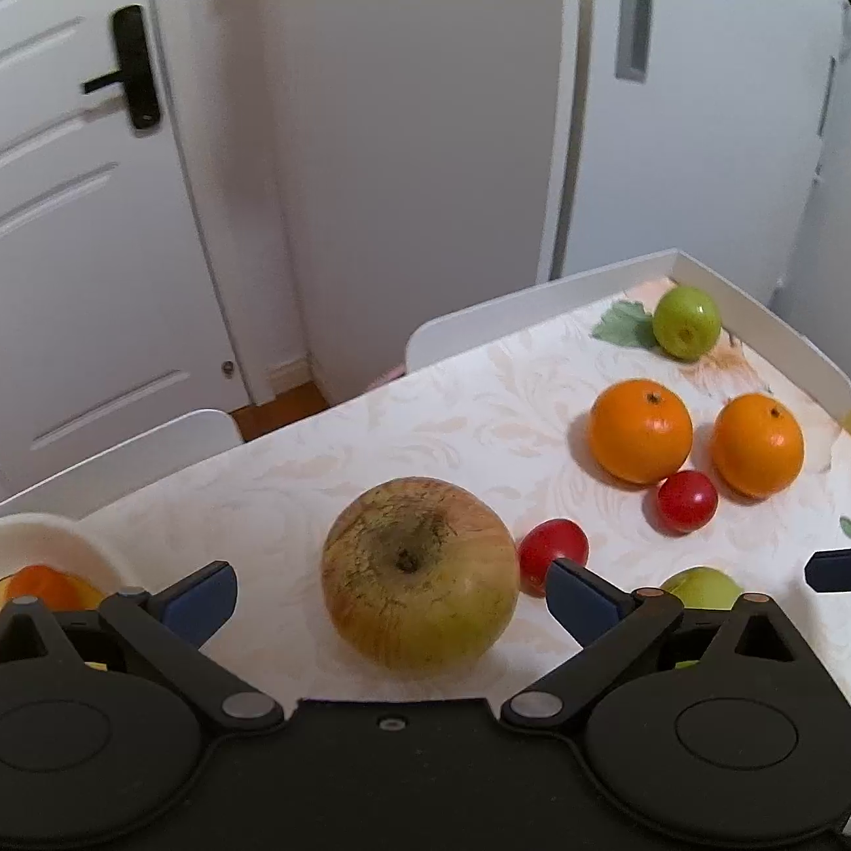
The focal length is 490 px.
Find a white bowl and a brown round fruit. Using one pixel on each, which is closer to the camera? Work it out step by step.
White bowl: at (4, 544), depth ≈ 19.7 cm
Brown round fruit: at (419, 562), depth ≈ 15.6 cm
Depths: 15.6 < 19.7
Closer: brown round fruit
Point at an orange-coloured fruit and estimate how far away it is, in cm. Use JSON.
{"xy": [641, 429], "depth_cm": 21.8}
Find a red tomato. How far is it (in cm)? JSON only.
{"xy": [688, 497], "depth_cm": 20.8}
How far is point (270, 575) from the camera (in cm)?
21.7
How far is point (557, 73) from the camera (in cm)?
26.3
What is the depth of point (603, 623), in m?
0.10
